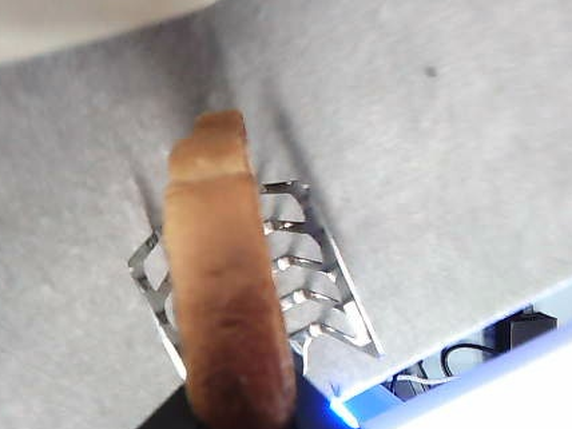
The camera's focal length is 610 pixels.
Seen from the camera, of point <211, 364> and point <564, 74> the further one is point <564, 74>.
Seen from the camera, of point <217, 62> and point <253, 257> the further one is point <217, 62>.
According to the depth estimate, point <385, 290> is 12.1 inches from the camera.
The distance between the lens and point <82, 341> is 11.1 inches.
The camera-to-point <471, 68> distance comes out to 12.0 inches.
